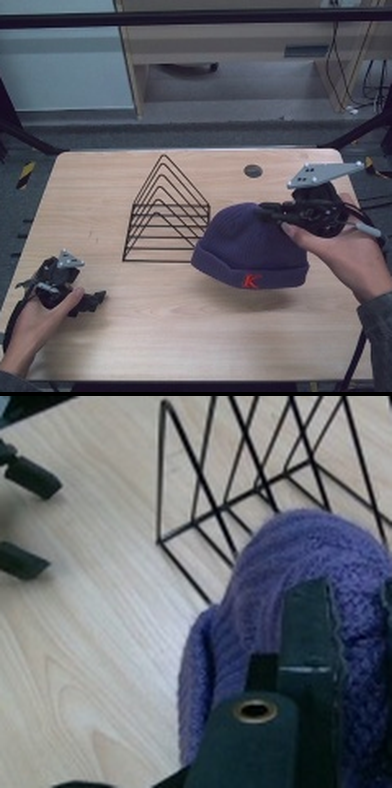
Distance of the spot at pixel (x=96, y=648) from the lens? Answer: roughly 16.1 inches
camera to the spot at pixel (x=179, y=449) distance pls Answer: roughly 20.7 inches
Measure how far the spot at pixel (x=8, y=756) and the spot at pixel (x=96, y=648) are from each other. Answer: roughly 3.4 inches
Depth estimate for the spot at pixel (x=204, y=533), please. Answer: roughly 17.7 inches
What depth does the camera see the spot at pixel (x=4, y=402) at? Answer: roughly 15.7 inches
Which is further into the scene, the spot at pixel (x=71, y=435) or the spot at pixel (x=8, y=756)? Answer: the spot at pixel (x=71, y=435)
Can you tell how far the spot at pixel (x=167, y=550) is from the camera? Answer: roughly 17.6 inches
